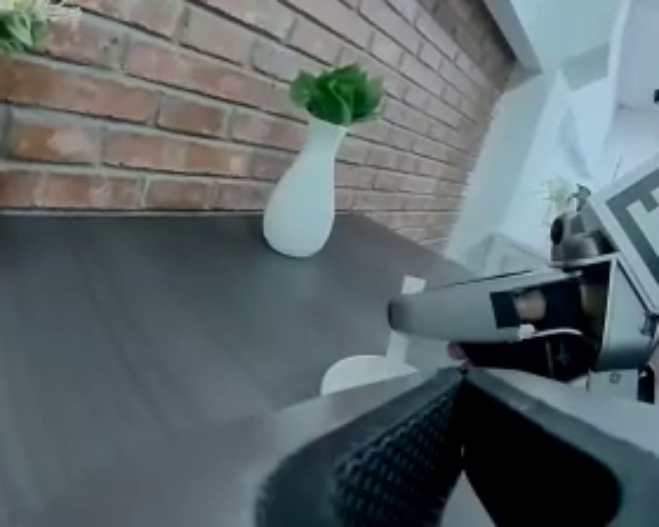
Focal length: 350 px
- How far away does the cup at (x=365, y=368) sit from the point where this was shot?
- The cup at (x=365, y=368) is at a depth of 0.243m.
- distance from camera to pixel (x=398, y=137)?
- Relative to the camera, pixel (x=398, y=137) sits at a depth of 0.888m.
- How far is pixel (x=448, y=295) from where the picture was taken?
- The range from the camera to pixel (x=448, y=295) is 0.182m.
